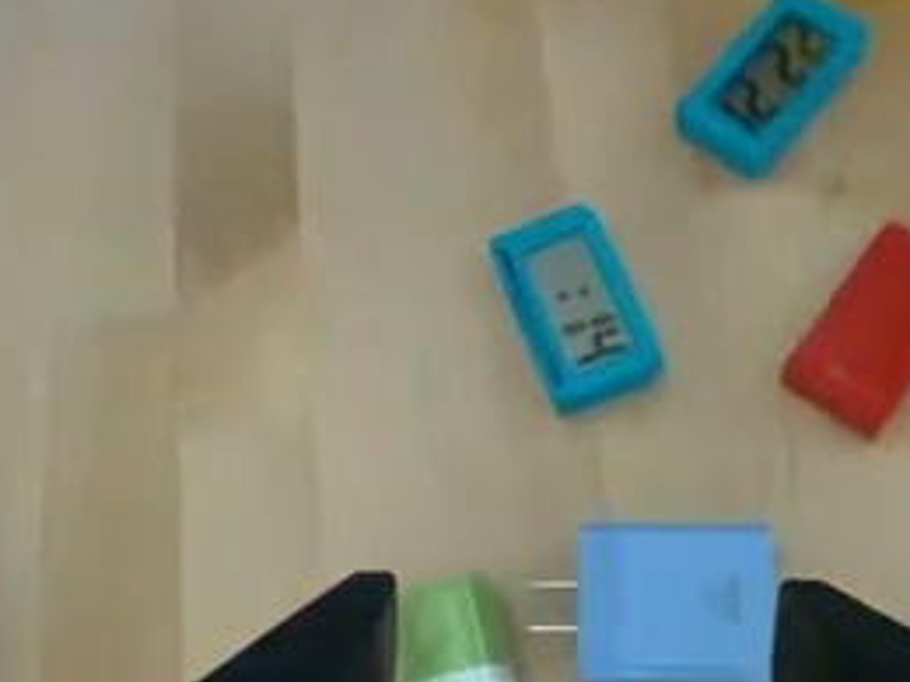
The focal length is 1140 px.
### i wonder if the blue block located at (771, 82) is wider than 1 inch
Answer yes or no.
yes

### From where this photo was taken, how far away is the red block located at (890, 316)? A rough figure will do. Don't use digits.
fourteen inches

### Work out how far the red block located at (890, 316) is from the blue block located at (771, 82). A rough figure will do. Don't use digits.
four inches

